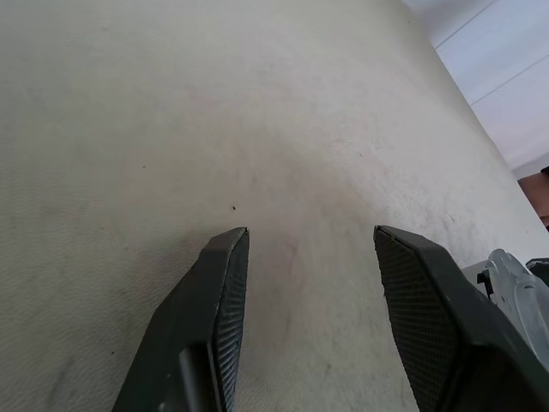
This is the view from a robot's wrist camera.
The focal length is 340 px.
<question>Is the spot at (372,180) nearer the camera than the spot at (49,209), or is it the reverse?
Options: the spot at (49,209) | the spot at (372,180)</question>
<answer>the spot at (49,209)</answer>
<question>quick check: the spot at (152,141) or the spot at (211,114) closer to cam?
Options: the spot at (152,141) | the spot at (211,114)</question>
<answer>the spot at (152,141)</answer>
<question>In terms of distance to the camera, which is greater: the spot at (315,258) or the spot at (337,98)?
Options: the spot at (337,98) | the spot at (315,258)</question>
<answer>the spot at (337,98)</answer>
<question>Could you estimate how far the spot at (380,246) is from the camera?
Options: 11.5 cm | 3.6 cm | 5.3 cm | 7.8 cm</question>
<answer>11.5 cm</answer>
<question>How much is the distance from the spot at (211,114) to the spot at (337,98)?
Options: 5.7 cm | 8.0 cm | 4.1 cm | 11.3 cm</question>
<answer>11.3 cm</answer>
